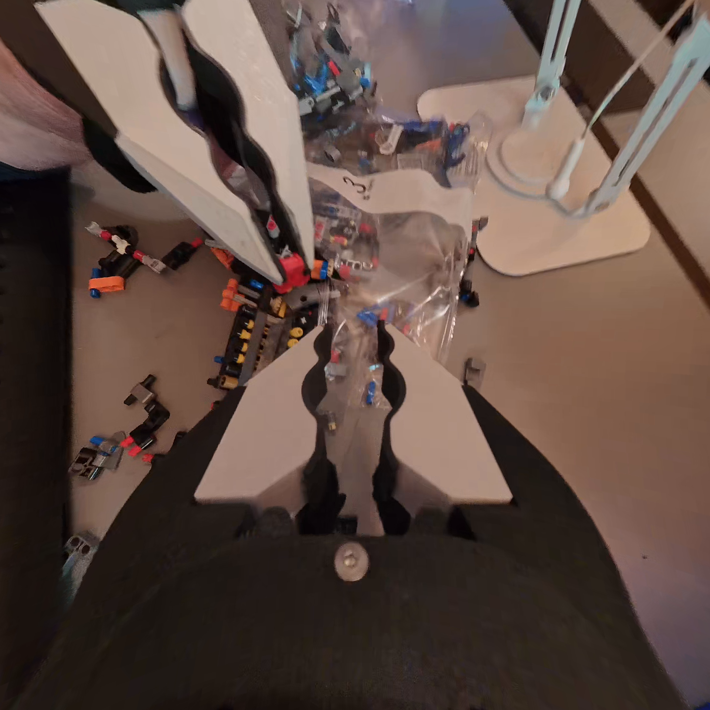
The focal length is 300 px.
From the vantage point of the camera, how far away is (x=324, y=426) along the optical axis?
0.21m

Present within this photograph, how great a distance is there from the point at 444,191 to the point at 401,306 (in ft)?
0.30

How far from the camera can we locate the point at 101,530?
0.18m

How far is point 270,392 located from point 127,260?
0.23 meters

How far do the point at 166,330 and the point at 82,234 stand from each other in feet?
0.38

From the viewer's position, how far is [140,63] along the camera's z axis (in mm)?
96

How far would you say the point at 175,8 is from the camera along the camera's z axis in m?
0.11

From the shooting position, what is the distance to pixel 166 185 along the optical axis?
0.331 feet

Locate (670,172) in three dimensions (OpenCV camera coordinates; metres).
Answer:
(0.320, -0.186, 0.302)

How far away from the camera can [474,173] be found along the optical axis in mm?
239

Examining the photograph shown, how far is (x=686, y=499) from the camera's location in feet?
0.68

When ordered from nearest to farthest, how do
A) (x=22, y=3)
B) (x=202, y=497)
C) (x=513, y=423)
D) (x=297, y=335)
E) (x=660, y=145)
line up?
(x=202, y=497) → (x=22, y=3) → (x=297, y=335) → (x=513, y=423) → (x=660, y=145)

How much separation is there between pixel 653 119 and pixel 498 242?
0.11m

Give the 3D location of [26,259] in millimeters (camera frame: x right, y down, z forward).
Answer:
(-233, -68, 212)

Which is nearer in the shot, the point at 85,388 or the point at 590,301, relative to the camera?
the point at 85,388

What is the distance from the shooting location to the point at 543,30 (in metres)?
0.36

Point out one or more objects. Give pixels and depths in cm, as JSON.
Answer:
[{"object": "black-and-yellow partial lego assembly", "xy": [253, 342], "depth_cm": 19.7}]

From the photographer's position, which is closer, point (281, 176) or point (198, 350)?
point (281, 176)
